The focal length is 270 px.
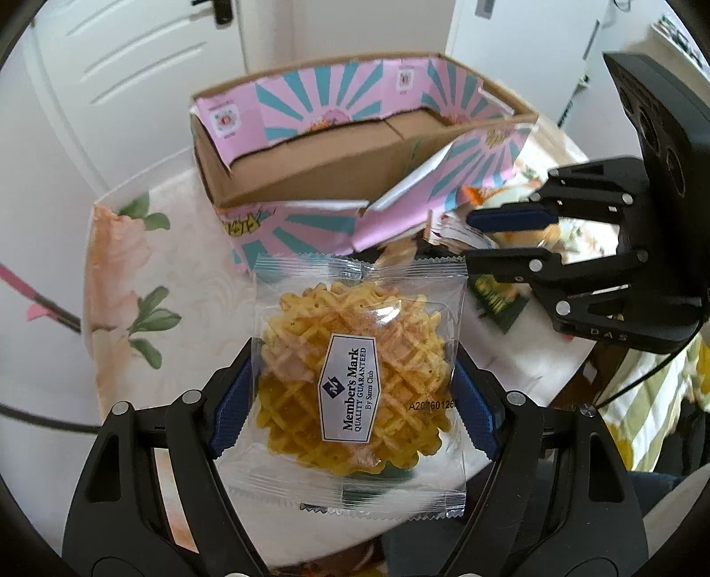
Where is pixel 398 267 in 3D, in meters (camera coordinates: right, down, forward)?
(0.024, -0.002, 0.152)

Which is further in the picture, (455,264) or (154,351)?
(154,351)

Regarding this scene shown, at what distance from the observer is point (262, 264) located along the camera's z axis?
0.462ft

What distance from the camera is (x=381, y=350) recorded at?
0.335ft

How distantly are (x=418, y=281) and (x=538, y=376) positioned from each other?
0.152 meters

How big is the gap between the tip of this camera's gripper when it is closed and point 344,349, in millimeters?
30

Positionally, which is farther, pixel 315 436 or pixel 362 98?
pixel 362 98

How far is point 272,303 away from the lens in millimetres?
134

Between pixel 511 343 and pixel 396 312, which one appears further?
pixel 511 343

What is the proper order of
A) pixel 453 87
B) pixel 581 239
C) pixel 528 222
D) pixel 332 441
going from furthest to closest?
pixel 453 87 > pixel 581 239 > pixel 528 222 > pixel 332 441

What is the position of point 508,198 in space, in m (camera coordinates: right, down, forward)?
(0.141, -0.067, 0.217)

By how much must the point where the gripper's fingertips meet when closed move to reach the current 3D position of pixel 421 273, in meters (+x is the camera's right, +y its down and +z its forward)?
(0.037, -0.033, 0.020)

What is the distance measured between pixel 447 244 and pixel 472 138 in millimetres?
98

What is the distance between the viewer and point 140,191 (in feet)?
0.791

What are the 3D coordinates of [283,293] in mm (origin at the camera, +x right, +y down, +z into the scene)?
(-36, 11, 135)

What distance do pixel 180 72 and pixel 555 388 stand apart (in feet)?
4.062

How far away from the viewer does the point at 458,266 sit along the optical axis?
6.00 inches

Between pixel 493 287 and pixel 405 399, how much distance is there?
149 mm

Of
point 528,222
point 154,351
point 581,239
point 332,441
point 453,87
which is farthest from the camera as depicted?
point 453,87

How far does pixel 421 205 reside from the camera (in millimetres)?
232

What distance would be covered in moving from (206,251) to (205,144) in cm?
10.1

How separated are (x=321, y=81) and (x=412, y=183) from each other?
18.6 centimetres

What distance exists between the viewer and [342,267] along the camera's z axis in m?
0.147

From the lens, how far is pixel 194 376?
173 millimetres

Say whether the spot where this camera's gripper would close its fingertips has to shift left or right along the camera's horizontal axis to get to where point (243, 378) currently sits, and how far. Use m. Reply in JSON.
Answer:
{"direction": "left", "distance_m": 0.041}

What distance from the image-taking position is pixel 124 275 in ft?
0.680

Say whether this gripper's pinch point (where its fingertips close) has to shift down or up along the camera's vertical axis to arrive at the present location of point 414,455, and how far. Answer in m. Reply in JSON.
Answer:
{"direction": "down", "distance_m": 0.038}
